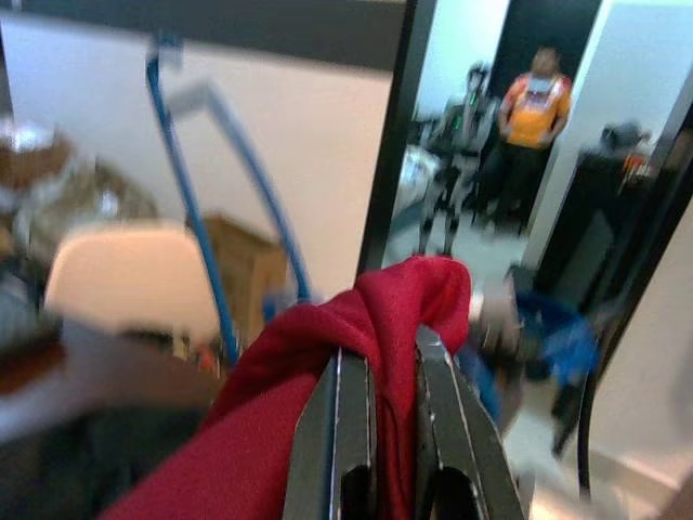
In the comparison between the spot at pixel x=361, y=283 and the spot at pixel x=432, y=467, the closer to the camera is the spot at pixel x=432, y=467.
The z-distance from the camera to the spot at pixel x=369, y=354 is 0.088 meters.
Checking the spot at pixel x=91, y=427 against the spot at pixel x=308, y=350, the one with less depth is the spot at pixel x=308, y=350.
In this image, the depth of the spot at pixel x=134, y=449 is roughly 0.340 meters.
Along the camera's viewing axis, the spot at pixel x=462, y=501 is 0.066 meters out.
A string stretched from the spot at pixel x=462, y=501 to the spot at pixel x=308, y=350 would measure 0.048 meters.
